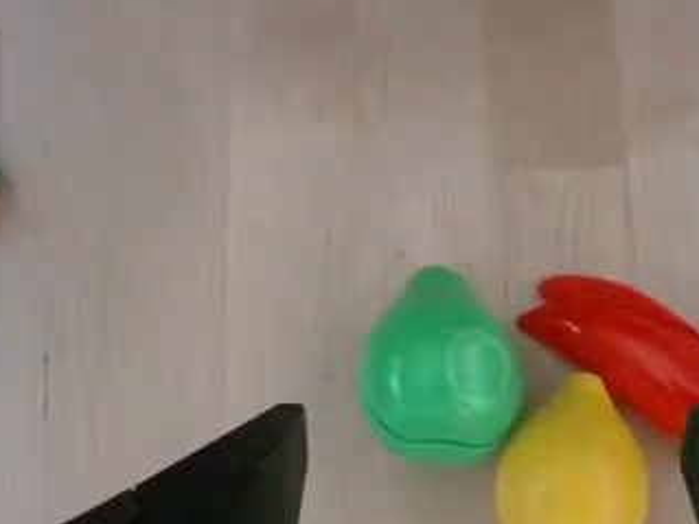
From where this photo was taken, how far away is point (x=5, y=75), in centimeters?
29.0 cm
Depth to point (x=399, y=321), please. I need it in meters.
0.199 m
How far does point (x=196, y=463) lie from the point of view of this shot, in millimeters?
85 mm
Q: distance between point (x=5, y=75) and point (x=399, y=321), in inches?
7.6 in
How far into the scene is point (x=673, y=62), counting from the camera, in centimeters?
24.4 cm
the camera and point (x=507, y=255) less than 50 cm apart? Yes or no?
yes
